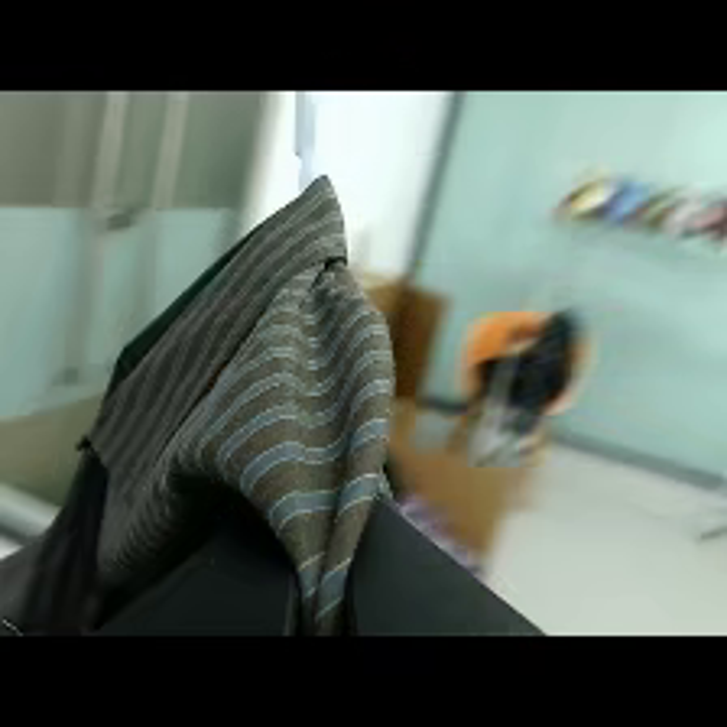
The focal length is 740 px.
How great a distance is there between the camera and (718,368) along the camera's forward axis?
178.5cm

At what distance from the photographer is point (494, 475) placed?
1.030m

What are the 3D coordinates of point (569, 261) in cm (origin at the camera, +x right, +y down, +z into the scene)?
(63.1, -34.9, 184.5)

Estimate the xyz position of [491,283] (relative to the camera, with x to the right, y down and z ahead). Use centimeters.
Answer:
(45.4, -30.3, 191.2)

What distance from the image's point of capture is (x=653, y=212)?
176.7 centimetres

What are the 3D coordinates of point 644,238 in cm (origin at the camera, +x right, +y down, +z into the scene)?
(78.7, -39.1, 178.3)

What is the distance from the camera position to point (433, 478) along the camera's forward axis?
3.404 ft

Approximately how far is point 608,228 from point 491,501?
106.0cm

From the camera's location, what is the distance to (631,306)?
5.970 ft

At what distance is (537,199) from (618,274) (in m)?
0.270

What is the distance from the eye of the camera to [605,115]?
5.787 feet

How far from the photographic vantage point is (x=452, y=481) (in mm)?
1035

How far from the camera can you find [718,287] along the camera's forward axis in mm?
1749

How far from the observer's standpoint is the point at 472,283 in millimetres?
1928
